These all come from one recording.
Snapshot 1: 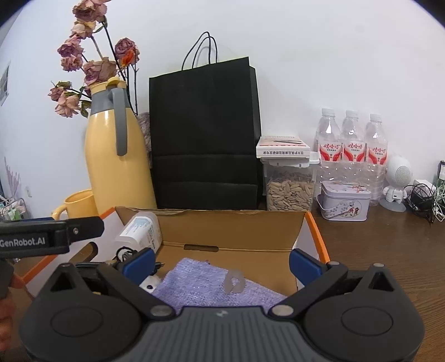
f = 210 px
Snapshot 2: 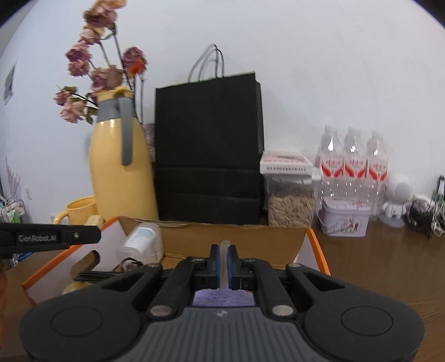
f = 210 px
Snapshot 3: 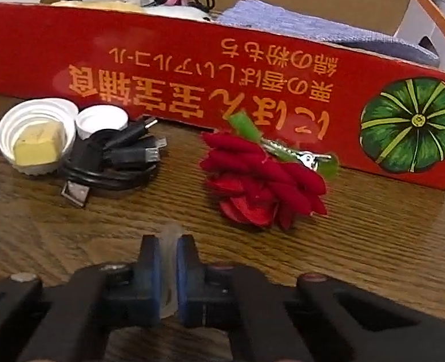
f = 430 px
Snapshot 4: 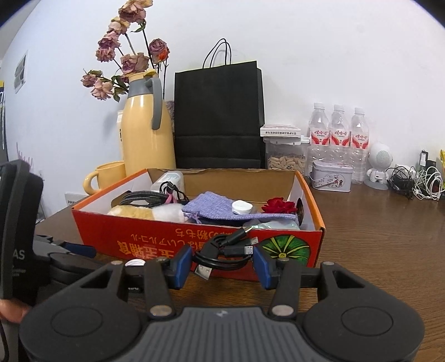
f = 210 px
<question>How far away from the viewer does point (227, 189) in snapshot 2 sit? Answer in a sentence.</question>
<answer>Point (227, 189) in snapshot 2 lies at roughly 44.6 centimeters from the camera.</answer>
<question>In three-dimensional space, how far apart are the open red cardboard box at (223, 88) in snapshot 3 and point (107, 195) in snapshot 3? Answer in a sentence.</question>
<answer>A straight line from the open red cardboard box at (223, 88) in snapshot 3 to point (107, 195) in snapshot 3 would be 8.2 centimeters long.</answer>
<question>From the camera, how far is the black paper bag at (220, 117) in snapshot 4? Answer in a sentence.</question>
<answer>Along the camera's viewing axis, the black paper bag at (220, 117) in snapshot 4 is 52.5 centimeters out.</answer>
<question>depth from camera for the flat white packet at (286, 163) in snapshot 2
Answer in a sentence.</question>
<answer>The flat white packet at (286, 163) in snapshot 2 appears at a camera distance of 35.4 centimeters.</answer>
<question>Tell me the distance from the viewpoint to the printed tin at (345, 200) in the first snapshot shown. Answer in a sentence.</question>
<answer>Looking through the camera, the printed tin at (345, 200) in the first snapshot shown is about 35.9 centimeters away.</answer>
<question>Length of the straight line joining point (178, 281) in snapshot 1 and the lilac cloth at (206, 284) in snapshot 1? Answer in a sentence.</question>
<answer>The 3D distance between point (178, 281) in snapshot 1 and the lilac cloth at (206, 284) in snapshot 1 comes to 2.7 centimeters.</answer>
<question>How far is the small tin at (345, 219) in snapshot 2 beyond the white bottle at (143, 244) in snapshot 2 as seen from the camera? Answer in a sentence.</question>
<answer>Seen from the camera, the small tin at (345, 219) in snapshot 2 lies further off than the white bottle at (143, 244) in snapshot 2 by about 9.4 centimeters.</answer>
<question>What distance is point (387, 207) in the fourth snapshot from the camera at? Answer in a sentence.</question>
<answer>Looking through the camera, point (387, 207) in the fourth snapshot is about 36.6 centimeters away.</answer>
